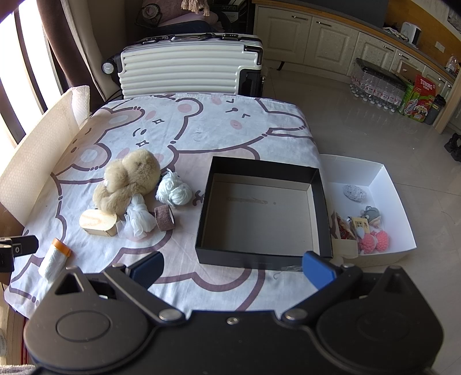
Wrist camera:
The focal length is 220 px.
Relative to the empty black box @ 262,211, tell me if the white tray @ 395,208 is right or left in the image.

right

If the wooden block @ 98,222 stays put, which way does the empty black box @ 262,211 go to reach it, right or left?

left

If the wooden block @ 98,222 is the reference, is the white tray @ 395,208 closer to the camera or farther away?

farther

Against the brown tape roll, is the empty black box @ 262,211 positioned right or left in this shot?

right

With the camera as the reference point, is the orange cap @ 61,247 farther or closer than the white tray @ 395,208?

closer

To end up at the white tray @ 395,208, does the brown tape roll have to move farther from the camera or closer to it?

farther

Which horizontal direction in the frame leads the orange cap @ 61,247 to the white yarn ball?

right

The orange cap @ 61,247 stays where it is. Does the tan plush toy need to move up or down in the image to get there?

down

